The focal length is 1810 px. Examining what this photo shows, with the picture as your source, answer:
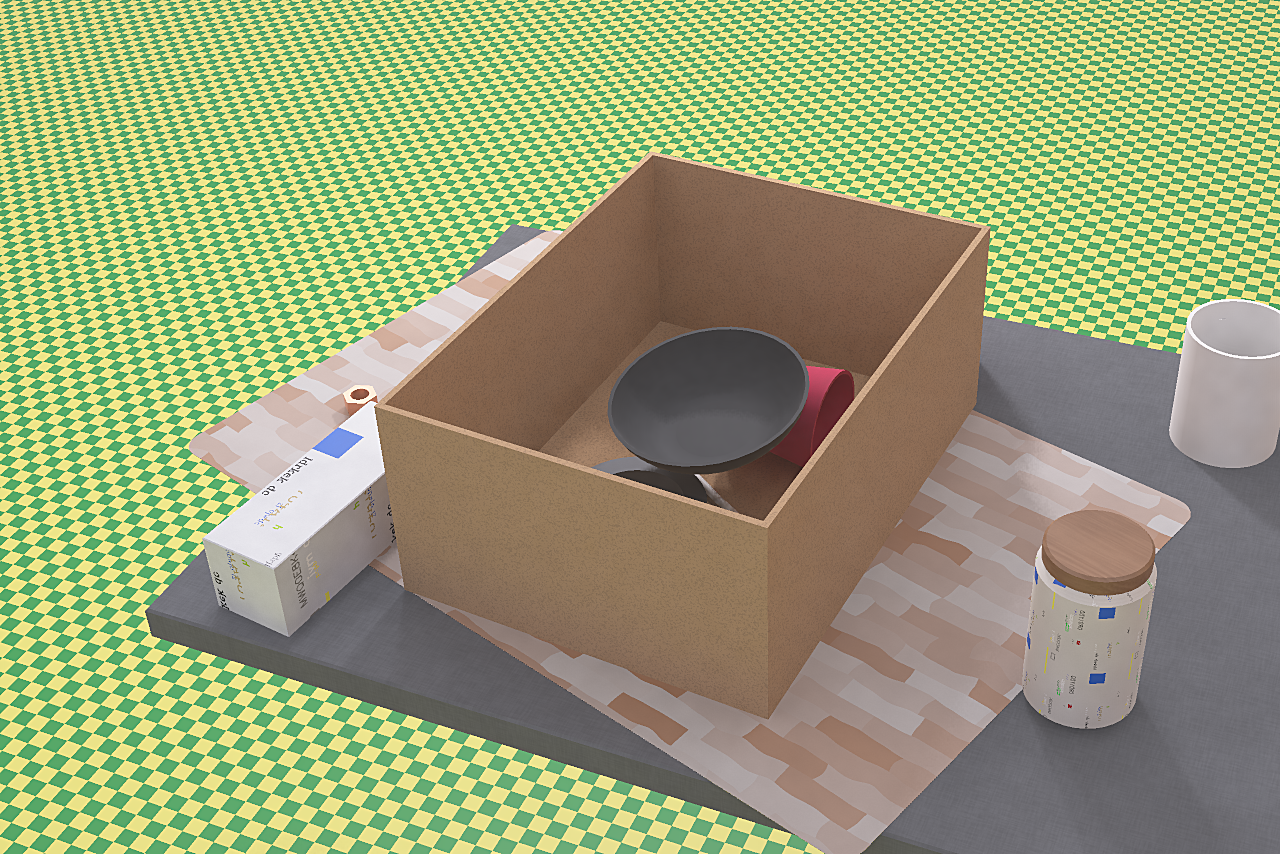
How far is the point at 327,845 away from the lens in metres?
2.01

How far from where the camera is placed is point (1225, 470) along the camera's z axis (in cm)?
141.8

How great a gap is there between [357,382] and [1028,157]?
6.287ft

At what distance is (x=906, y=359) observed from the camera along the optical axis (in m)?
1.29

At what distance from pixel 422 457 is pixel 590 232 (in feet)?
0.95

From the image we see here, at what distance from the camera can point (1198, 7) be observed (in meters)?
3.64

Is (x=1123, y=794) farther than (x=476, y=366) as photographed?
No

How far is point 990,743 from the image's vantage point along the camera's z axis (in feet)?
3.94

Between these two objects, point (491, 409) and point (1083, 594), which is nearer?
point (1083, 594)

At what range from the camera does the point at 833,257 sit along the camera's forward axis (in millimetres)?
1483

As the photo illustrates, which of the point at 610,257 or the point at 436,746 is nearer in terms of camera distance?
the point at 610,257

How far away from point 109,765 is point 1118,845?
1365mm

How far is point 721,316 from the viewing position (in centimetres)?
157.8

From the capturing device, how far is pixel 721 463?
4.292 ft

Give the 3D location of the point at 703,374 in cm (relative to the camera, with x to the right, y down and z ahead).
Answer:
(5.0, -4.1, 142.4)

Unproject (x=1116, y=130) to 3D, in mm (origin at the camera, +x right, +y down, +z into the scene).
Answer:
(856, -533, 3249)

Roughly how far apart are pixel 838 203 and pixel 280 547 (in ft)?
1.70

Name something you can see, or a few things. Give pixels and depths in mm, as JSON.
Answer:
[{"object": "box", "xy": [305, 530], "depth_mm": 1305}, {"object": "bowl", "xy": [709, 399], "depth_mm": 1414}]
